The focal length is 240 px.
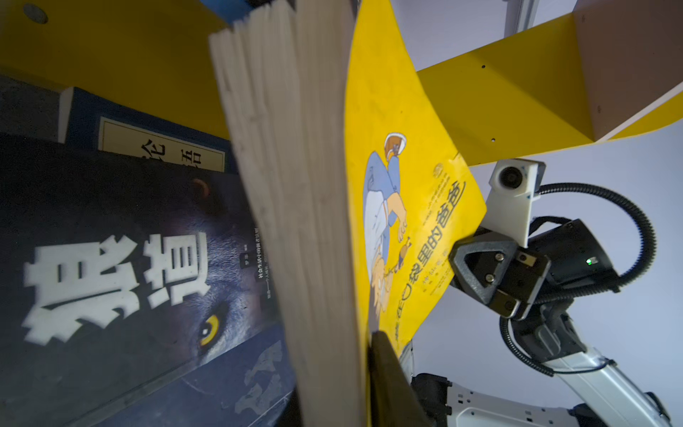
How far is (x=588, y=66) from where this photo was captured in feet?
1.157

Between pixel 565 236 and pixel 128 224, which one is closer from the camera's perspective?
pixel 128 224

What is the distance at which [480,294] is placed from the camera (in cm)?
21.9

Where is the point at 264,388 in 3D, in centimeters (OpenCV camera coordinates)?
(-8.3, 17.1, 24.7)

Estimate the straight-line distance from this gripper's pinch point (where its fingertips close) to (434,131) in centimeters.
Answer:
12.9

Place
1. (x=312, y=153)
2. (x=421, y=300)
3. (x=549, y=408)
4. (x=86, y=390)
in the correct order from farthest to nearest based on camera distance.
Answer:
(x=549, y=408), (x=421, y=300), (x=86, y=390), (x=312, y=153)

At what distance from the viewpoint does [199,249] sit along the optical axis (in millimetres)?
192

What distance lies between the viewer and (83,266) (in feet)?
0.435

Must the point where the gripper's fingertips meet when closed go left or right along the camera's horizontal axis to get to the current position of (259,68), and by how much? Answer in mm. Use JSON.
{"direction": "left", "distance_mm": 20}

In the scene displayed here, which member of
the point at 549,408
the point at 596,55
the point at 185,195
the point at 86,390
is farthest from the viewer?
the point at 549,408

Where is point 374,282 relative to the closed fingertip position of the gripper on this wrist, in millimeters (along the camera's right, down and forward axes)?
(14, -18, 20)

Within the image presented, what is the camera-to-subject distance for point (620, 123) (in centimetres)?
29.4

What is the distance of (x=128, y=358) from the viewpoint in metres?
0.147

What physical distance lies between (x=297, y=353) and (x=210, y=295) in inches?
6.65

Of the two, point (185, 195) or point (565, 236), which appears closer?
point (185, 195)

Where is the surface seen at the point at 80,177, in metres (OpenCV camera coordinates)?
(-0.148, -0.018, 0.134)

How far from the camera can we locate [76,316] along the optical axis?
0.423 feet

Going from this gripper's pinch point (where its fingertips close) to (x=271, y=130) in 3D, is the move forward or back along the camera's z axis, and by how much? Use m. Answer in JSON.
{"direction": "back", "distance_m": 0.039}

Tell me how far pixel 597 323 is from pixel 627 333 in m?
0.057

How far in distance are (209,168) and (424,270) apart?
0.212 meters

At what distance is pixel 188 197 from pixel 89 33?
0.116m

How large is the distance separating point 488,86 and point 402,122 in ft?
1.337

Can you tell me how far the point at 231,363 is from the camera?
21.6cm

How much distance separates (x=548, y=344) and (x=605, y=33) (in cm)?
37.1

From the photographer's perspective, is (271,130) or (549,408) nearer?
(271,130)

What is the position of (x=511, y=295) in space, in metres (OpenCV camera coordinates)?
(0.156, 0.075, 0.225)

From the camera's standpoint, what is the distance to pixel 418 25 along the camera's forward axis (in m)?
0.579
